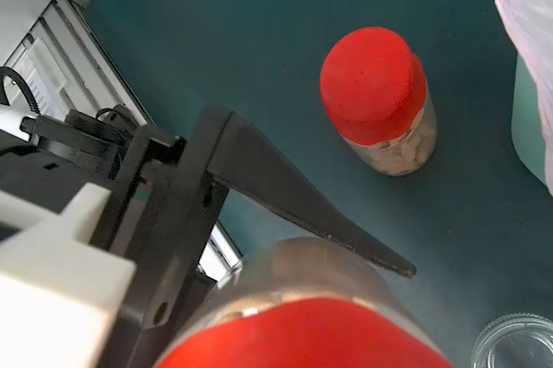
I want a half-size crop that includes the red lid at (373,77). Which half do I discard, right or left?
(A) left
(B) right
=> A
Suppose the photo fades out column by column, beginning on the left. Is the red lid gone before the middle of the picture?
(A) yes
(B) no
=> B
